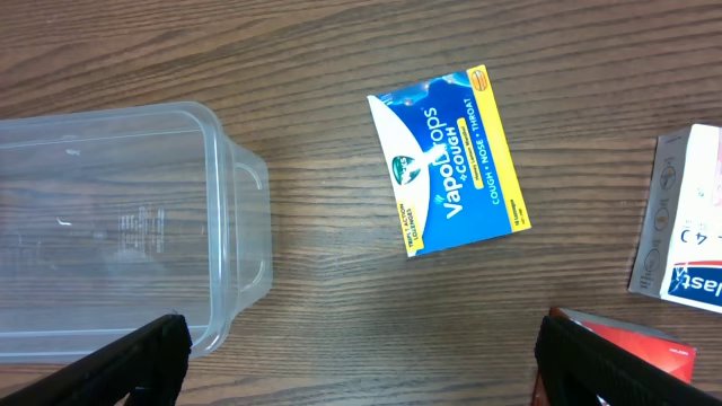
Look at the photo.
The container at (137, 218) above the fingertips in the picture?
Yes.
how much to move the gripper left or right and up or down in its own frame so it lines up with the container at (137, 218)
Left 18.3 centimetres, down 6.6 centimetres.
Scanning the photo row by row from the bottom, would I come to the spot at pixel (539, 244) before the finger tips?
No.
